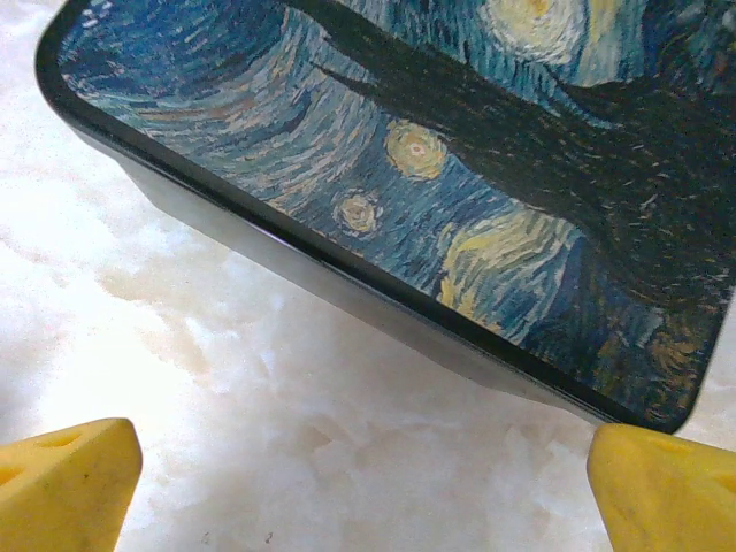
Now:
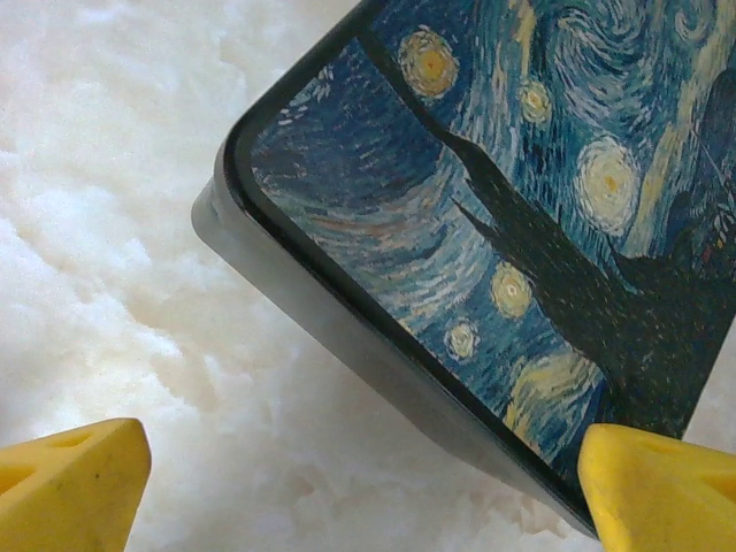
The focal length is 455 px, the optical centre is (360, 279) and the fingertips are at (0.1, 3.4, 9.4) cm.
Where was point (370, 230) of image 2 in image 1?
[213, 113]
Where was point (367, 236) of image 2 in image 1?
[210, 120]
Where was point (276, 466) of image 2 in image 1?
[283, 419]
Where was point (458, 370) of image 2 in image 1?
[360, 248]
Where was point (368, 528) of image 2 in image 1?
[402, 475]
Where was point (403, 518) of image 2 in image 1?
[441, 461]
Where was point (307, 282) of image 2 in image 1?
[171, 187]
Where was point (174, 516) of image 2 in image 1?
[188, 478]
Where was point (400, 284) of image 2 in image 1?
[262, 163]
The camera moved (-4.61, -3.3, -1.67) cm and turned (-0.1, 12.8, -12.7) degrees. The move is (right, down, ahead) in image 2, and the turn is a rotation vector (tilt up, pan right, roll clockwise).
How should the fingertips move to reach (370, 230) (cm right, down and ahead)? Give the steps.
Same point in image 1: (213, 113)
Lens distortion: small
Corrected for the turn = (213, 113) rotated by (0.1, -12.8, 12.7) degrees = (137, 53)
Parallax in x = 137 - 370 = -233 px
Pixels from centre = 137 - 360 = -223 px
Depth = (focal length × move right - pixels from centre × move ahead) / parallax = (455 × (-4.61) - (-223) × (-1.67)) / (-233) = (-2097.55 - 372.41) / (-233) = -2469.96 / (-233) = 10.6 cm
Right of the camera = (x - centre x) × depth / focal length = (370 - 360) × 10.6 / 455 = 0.2 cm
Down from the camera = (y - centre y) × depth / focal length = (230 - 279) × 10.6 / 455 = -1.1 cm
Offset = (right, down, depth) - fingertips = (0.2, -1.1, 10.6) - (0.1, 3.4, 9.4) = (0.1, -4.5, 1.2) cm
If I closed now, would that point be between the fingertips? no
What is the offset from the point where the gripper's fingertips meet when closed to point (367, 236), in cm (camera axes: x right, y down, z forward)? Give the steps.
Same point in image 1: (210, 120)
Lens distortion: small
Corrected for the turn = (210, 120) rotated by (0.1, -12.8, 12.7) degrees = (132, 60)
Parallax in x = 132 - 367 = -235 px
Pixels from centre = 132 - 360 = -228 px
Depth = (focal length × move right - pixels from centre × move ahead) / parallax = (455 × (-4.61) - (-228) × (-1.67)) / (-235) = (-2097.55 - 380.76) / (-235) = -2478.31 / (-235) = 10.5 cm
Right of the camera = (x - centre x) × depth / focal length = (367 - 360) × 10.5 / 455 = 0.2 cm
Down from the camera = (y - centre y) × depth / focal length = (236 - 279) × 10.5 / 455 = -1.0 cm
Offset = (right, down, depth) - fingertips = (0.2, -1.0, 10.5) - (0.1, 3.4, 9.4) = (0.1, -4.4, 1.1) cm
If I closed now, would that point be between the fingertips? no
